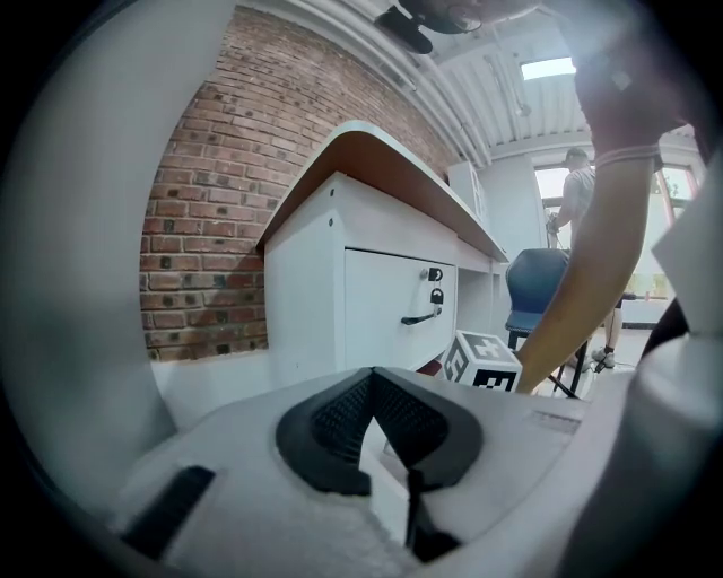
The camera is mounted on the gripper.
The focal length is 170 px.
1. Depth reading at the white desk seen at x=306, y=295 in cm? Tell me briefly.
22.1 centimeters.
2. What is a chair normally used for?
A chair is normally used for sitting on.
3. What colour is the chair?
Dark blue
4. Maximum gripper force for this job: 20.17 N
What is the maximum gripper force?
The maximum gripper force is 20.17 N.
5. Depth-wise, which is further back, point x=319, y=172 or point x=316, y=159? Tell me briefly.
That would be point x=319, y=172.
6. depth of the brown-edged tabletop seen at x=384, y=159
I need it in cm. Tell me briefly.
Estimated at 13.9 centimeters.
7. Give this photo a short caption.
A gripper's view of a desk with a drawer beside a brick wall, with people nearby.
